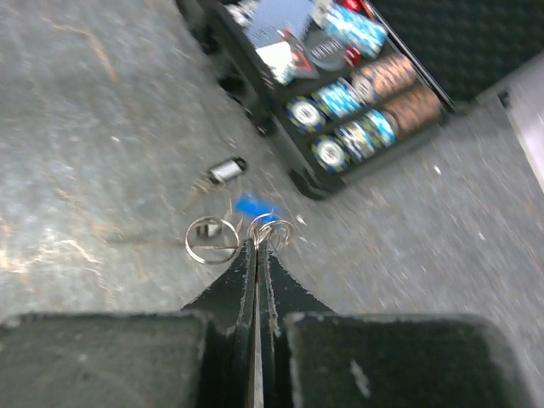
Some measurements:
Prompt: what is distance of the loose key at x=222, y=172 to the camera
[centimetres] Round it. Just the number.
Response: 41

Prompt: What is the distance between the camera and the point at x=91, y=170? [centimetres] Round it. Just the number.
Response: 39

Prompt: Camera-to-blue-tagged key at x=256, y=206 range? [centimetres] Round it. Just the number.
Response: 41

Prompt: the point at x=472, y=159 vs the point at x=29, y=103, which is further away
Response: point at x=472, y=159

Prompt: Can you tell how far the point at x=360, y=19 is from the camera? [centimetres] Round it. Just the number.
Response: 44

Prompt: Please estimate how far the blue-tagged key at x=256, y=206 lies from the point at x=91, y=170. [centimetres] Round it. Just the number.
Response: 18

